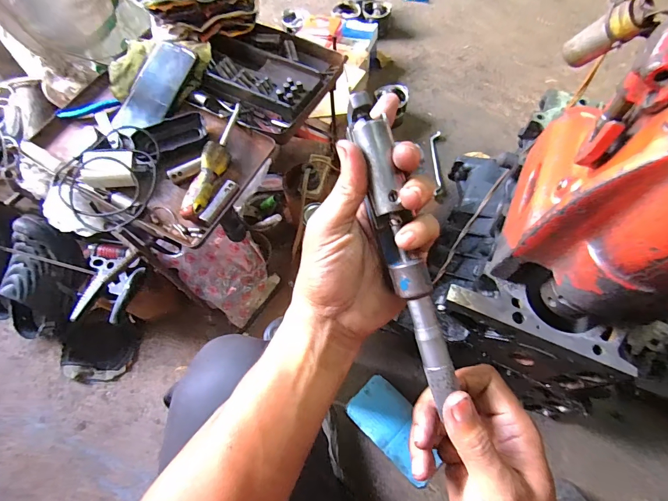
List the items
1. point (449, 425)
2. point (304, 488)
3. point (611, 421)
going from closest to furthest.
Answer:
point (449, 425) → point (304, 488) → point (611, 421)

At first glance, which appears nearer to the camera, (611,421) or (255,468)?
(255,468)

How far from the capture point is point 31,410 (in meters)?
0.728

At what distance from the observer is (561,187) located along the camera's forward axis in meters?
0.403

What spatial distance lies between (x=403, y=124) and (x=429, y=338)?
0.926 meters

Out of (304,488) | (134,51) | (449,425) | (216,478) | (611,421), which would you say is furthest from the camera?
(611,421)

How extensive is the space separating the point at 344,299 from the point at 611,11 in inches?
15.32

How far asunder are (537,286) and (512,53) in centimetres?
101.6

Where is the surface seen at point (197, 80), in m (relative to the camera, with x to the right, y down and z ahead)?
(-0.218, -0.272, 0.580)

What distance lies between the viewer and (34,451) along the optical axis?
692 millimetres

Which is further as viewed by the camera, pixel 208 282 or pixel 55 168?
pixel 208 282

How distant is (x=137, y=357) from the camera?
76.5 centimetres

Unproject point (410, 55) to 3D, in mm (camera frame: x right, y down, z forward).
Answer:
(248, -629, 1167)

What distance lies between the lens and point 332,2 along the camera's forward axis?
132.8 centimetres

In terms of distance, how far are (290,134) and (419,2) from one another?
3.703 feet

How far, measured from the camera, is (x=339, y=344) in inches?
9.90

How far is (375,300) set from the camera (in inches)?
9.56

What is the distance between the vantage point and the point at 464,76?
1.138m

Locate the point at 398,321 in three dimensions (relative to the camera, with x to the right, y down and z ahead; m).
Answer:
(0.113, 0.126, 0.639)

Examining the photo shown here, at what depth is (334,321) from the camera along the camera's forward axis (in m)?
0.245

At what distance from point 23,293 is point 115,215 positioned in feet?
1.079

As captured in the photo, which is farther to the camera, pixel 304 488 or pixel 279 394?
pixel 304 488

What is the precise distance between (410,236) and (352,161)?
0.187 ft
